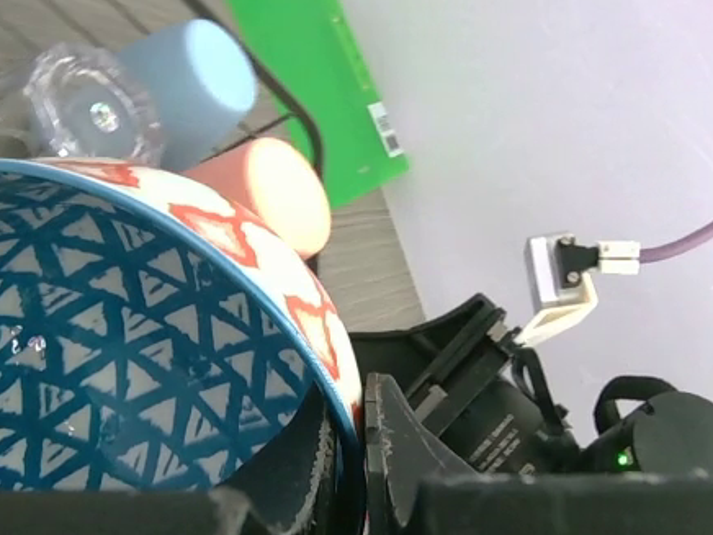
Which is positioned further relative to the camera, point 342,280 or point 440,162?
point 440,162

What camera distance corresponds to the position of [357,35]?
87.3cm

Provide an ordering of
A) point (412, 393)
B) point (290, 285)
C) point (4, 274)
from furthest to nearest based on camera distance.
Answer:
point (412, 393)
point (4, 274)
point (290, 285)

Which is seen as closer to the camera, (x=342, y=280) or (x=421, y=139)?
(x=342, y=280)

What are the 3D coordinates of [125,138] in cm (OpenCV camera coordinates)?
(-10.5, -5.8, 29.7)

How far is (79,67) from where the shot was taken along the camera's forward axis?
0.285 m

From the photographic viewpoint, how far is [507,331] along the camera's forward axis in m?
0.305

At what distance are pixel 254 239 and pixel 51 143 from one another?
0.172m

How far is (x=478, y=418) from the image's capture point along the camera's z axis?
1.002 ft

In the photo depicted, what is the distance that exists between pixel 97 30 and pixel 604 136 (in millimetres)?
540

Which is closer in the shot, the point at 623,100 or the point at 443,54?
the point at 623,100

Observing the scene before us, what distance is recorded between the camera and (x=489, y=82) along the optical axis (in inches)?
31.23

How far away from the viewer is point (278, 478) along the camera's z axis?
82 mm

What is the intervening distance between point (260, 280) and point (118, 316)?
0.075m

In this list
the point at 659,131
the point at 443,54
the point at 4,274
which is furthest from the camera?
the point at 443,54

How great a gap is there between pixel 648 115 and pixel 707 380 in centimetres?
30.2

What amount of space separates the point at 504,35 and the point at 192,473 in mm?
729

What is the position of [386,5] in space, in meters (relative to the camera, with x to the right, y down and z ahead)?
(0.040, -0.338, 0.849)

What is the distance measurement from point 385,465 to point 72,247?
107 millimetres

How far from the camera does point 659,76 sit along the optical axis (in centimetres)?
70.3

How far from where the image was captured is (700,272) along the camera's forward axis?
696mm

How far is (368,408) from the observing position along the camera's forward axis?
115 mm

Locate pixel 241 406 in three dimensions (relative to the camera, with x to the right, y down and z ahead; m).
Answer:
(-0.030, 0.037, 0.169)
